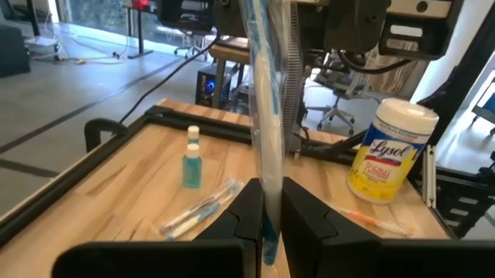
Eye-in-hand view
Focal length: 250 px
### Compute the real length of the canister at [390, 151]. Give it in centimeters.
approx. 22.1 cm

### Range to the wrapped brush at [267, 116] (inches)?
approx. 3.7 in

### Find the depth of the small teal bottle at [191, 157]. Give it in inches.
approx. 18.2 in

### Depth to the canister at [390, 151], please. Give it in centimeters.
approx. 49.0 cm

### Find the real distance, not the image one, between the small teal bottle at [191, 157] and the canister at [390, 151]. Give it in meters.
approx. 0.387 m

